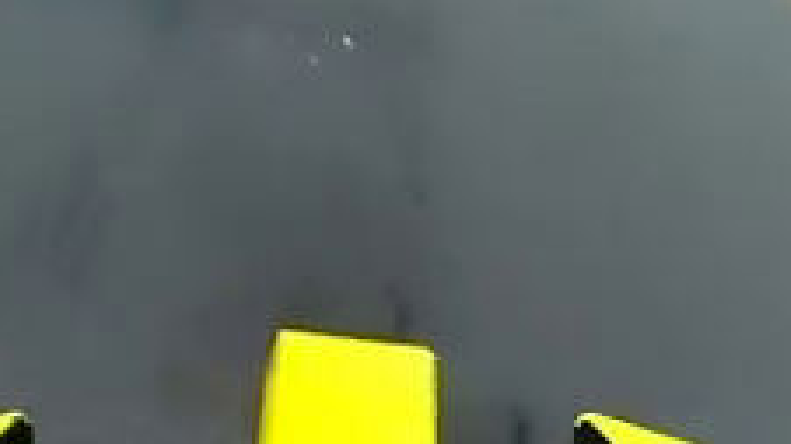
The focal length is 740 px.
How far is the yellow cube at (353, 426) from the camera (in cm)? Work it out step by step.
Actual size ≈ 3.2 cm
Opposite edges: (263, 418), (434, 434)
Size in the image = √((434 - 263)² + (434 - 418)²) = 172 px
Distance = focal length × actual size / size in the image = 740 × 3.2 / 172 = 13.8 cm
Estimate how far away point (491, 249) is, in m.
0.199
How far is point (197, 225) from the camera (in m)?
0.188
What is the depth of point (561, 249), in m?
0.202
